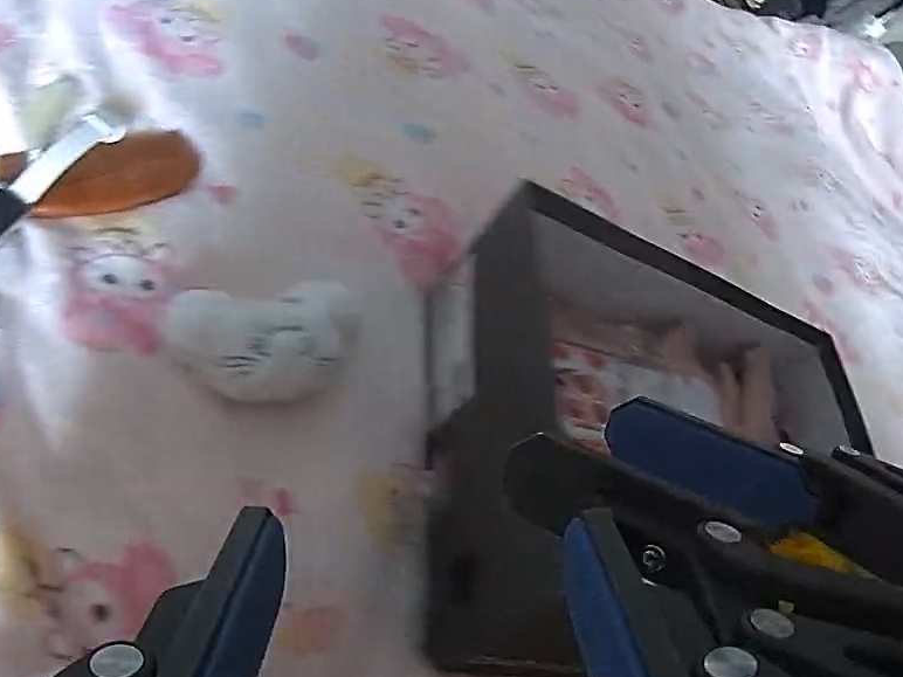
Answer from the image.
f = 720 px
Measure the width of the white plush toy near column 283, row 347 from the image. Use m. 0.048 meters
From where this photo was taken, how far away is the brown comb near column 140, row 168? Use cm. 37.8 centimeters
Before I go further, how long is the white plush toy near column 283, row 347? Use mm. 94 millimeters
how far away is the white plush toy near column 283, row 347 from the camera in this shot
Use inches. 13.0 inches
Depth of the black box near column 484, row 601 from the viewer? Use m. 0.296 meters
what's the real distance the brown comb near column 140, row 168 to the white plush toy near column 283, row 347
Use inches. 5.8 inches
